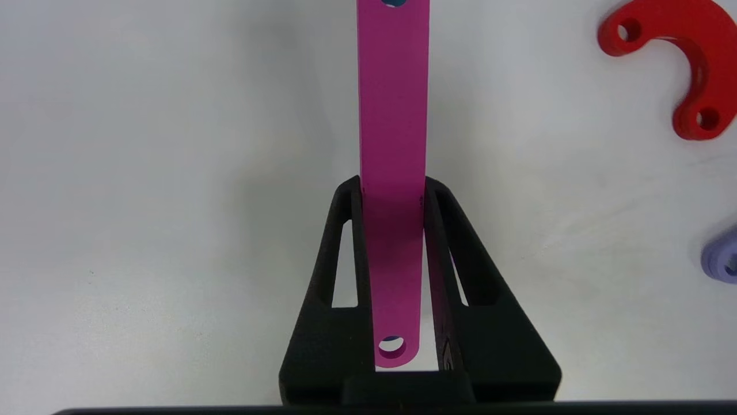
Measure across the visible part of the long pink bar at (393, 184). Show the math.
True size: about 2.0 cm
Edges: (360, 184), (424, 184)
Size in pixels = 424 - 360 = 64 px
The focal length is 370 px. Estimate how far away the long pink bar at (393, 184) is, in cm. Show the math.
Distance = focal length * true size / size in pixels = 370 * 2.0 / 64 = 11.6 cm
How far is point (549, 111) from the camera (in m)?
0.16
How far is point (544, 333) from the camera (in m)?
0.16
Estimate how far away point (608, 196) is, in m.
0.16
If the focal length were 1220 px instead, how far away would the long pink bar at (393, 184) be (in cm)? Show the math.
Distance = focal length * true size / size in pixels = 1220 * 2.0 / 64 = 38.1 cm
